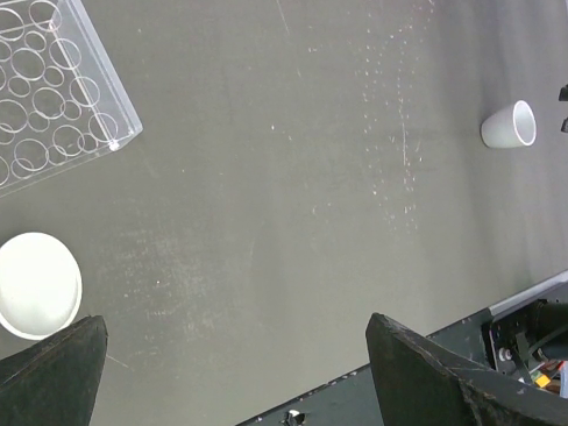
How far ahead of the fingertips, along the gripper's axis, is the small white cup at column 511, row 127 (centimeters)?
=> 31.5 centimeters
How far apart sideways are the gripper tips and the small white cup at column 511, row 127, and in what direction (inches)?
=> 10.7 inches to the right
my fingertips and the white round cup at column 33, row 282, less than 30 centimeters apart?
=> Yes
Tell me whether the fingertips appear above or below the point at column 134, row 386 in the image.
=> Above
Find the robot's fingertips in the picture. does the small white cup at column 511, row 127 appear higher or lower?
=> Higher
